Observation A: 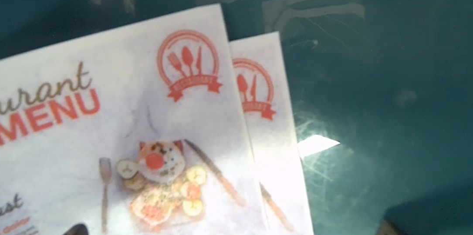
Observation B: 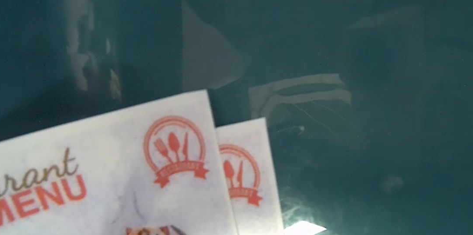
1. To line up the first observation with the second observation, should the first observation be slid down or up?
Down.
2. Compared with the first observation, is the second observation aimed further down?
No.
